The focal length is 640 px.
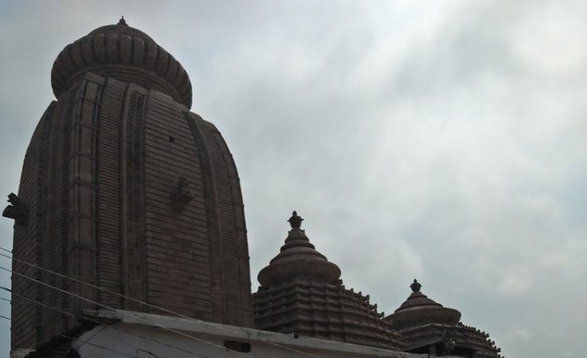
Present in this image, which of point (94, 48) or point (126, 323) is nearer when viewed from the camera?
point (126, 323)

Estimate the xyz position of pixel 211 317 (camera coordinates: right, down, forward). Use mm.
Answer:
(-2512, 4215, 19422)

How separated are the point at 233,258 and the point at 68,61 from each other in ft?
34.1

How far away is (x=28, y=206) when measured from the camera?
2095cm

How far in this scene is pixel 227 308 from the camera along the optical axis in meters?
20.3

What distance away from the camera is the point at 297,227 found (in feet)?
92.0

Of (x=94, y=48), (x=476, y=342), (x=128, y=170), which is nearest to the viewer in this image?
(x=128, y=170)

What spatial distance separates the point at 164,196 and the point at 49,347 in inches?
306

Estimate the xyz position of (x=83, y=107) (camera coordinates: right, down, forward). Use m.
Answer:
(-6.98, -2.37, 21.17)

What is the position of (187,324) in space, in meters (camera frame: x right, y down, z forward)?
(-2.25, 3.10, 13.57)

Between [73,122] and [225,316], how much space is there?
8016 millimetres

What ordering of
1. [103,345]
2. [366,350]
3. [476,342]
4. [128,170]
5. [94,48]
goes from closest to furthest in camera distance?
[103,345] → [366,350] → [128,170] → [94,48] → [476,342]

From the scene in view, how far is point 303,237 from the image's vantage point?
27.2m

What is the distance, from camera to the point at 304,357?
616 inches

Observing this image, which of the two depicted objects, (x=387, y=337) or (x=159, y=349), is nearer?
(x=159, y=349)

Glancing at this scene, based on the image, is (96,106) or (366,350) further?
(96,106)

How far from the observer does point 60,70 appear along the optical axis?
25125mm

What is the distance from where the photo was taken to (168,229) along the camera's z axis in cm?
2003

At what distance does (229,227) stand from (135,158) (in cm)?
397

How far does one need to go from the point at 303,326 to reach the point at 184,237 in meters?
5.39

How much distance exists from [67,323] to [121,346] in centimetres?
518

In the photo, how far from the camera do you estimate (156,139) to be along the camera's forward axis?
72.2 feet

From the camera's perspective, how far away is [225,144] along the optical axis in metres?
24.9
